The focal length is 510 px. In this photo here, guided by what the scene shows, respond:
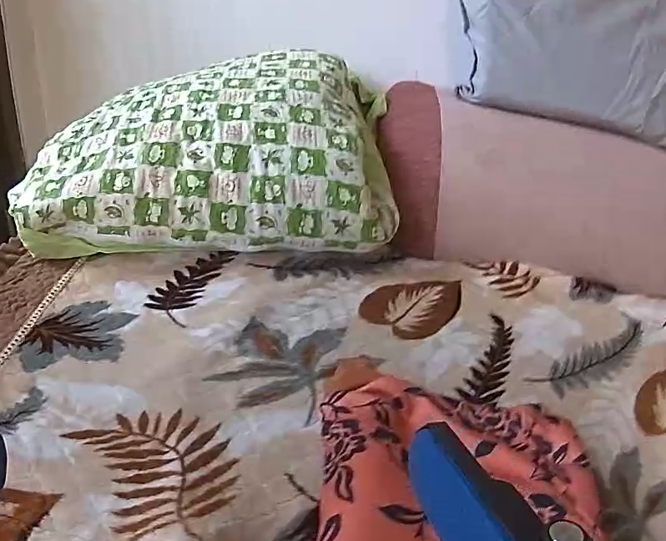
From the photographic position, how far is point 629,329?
2.082ft

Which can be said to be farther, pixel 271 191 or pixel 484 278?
pixel 484 278

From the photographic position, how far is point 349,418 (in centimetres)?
40.6

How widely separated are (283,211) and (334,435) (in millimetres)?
321

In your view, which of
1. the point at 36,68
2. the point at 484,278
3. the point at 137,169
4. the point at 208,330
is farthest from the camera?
the point at 36,68

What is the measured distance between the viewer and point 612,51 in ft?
2.468

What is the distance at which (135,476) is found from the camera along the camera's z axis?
0.367 meters

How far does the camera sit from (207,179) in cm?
61.9

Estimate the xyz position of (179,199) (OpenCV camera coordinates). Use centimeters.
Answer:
(-18.7, -8.9, 61.0)

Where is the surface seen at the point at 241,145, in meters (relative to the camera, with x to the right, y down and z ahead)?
(-0.113, -0.160, 0.638)

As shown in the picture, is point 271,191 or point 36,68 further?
point 36,68

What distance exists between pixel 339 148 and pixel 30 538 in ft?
1.833

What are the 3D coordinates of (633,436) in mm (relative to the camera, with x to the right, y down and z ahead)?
(342, 170, 474)

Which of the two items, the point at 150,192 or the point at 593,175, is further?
the point at 593,175

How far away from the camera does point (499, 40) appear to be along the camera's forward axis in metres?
0.785

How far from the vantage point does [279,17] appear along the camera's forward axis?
3.079ft

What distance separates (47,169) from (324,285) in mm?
410

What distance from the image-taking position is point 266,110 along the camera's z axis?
66.9 centimetres

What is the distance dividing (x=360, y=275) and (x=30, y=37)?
3.272 feet

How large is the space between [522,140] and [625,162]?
19.6 cm

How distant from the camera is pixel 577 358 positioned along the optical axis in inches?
22.74

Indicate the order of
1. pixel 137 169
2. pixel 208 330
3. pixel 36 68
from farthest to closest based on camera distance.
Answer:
pixel 36 68 > pixel 137 169 > pixel 208 330

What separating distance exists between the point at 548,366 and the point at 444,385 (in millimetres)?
145
